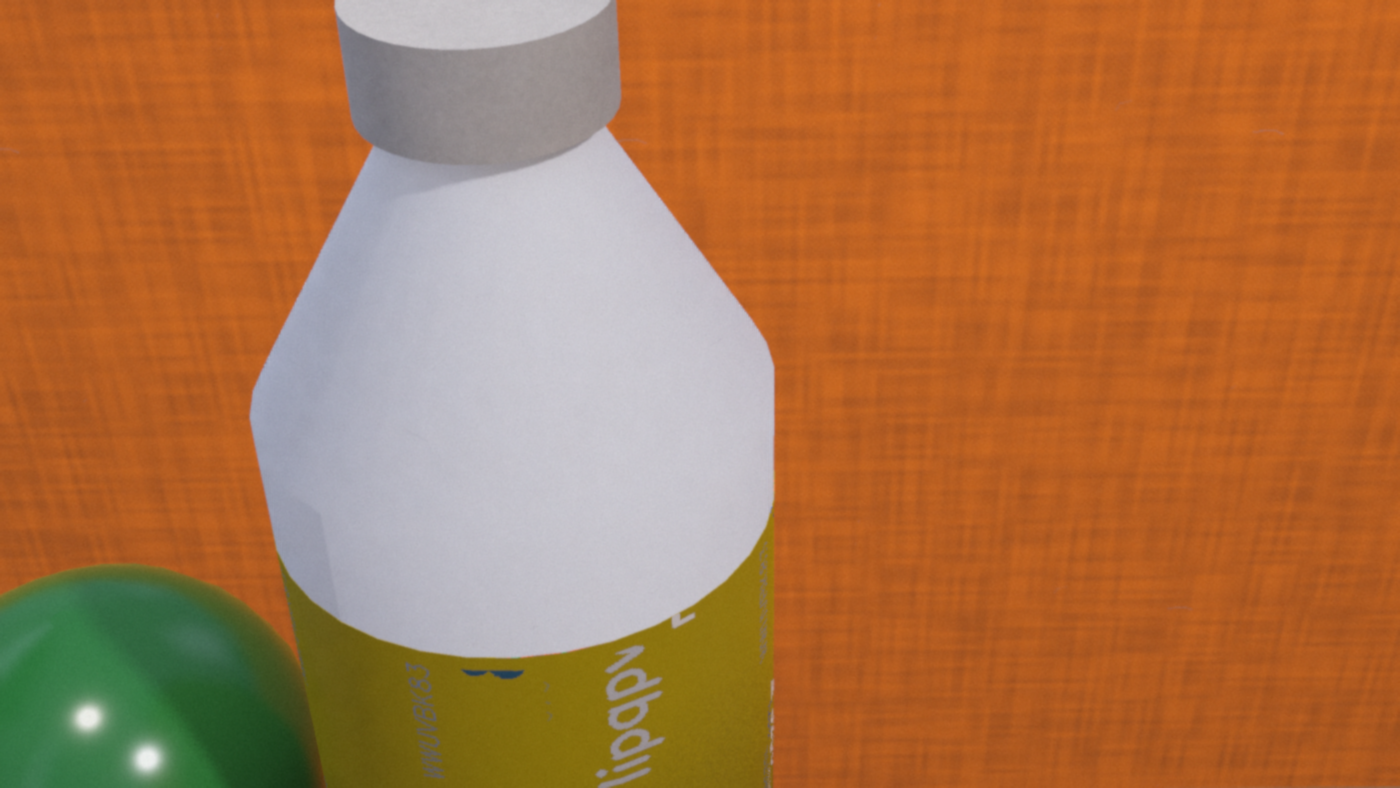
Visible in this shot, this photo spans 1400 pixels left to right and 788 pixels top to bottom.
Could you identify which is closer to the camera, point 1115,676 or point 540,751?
point 540,751

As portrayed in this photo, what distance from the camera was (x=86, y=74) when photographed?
0.536 m

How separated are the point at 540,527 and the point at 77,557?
1.672 feet

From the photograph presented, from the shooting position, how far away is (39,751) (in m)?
0.241

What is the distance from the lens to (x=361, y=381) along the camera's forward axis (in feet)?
0.630

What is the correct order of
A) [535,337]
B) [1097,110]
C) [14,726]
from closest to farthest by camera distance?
[535,337] → [14,726] → [1097,110]

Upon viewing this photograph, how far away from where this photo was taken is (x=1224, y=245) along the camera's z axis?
56.7cm

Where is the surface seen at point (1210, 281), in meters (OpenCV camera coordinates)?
(0.169, -0.037, 0.575)

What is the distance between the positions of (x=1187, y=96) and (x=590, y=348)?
1.289 feet

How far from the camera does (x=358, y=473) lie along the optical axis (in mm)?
192

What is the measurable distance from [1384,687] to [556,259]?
1.913 feet

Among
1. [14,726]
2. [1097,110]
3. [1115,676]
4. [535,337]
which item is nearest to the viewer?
[535,337]

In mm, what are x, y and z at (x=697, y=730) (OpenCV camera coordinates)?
(0, 42, 218)

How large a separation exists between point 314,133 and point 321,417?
37.0 centimetres

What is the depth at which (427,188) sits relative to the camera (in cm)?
18.7

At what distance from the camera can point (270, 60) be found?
533 mm

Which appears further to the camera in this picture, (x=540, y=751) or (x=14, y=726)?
(x=14, y=726)

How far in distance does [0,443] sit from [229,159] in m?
0.151

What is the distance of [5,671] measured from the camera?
248 mm

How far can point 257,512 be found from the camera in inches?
25.04

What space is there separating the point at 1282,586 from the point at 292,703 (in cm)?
47.7

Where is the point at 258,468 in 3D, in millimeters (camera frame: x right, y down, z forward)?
(-159, 27, 624)
